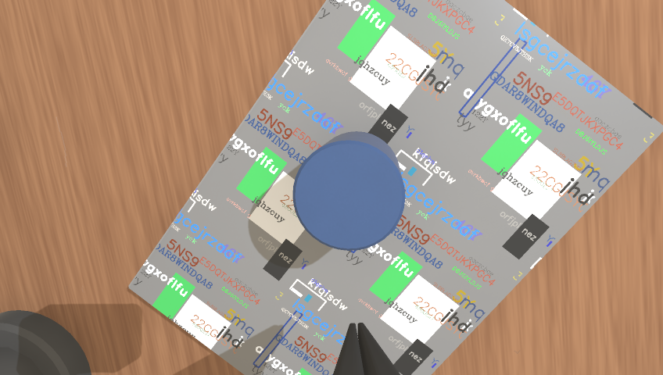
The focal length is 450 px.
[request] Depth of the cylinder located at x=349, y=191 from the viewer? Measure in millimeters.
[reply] ~177 mm
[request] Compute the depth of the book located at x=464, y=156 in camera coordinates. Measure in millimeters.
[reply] ~226 mm
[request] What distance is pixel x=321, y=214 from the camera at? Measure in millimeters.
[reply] ~181 mm
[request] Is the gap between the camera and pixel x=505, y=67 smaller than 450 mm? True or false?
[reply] true
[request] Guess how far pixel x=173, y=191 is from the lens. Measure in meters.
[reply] ~0.267 m
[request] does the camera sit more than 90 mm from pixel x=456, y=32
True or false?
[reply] true
